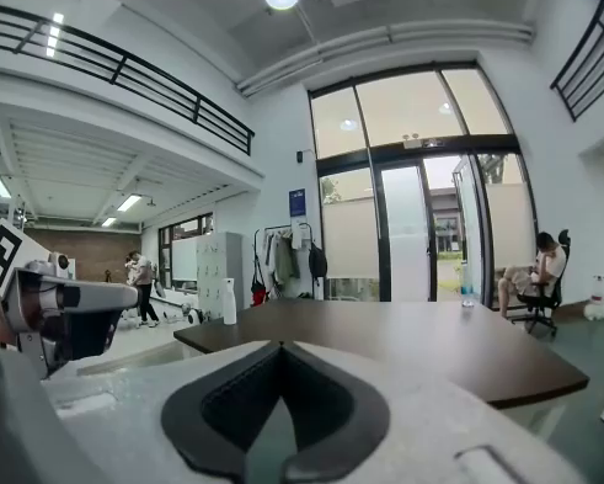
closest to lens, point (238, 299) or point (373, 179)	point (373, 179)
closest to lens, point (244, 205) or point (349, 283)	point (349, 283)
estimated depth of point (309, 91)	3.87 m
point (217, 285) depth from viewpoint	3.61 m
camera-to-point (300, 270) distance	3.38 m
